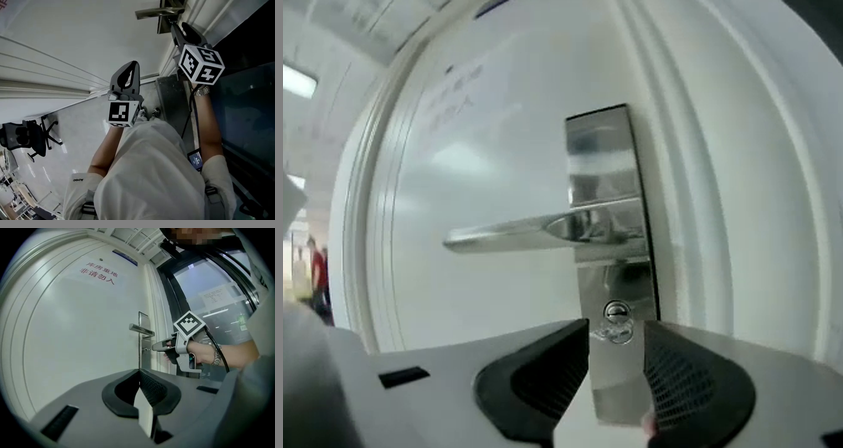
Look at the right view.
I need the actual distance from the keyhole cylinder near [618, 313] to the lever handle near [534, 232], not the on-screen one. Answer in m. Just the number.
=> 0.10
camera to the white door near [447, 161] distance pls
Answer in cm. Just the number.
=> 28
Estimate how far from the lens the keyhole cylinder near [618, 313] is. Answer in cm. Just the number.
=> 14
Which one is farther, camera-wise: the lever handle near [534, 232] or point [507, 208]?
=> point [507, 208]
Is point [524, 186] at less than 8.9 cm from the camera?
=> no
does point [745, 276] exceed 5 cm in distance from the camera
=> yes
